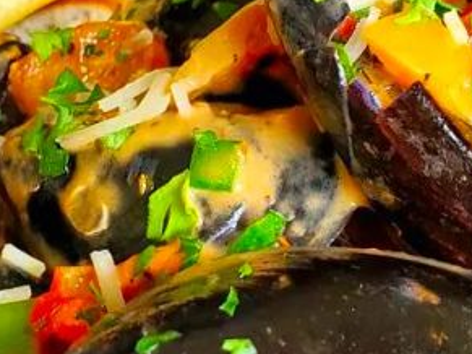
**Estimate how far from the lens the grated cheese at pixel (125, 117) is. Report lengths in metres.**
0.211

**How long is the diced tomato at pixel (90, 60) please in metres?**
0.021

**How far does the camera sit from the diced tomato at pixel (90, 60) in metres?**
0.240

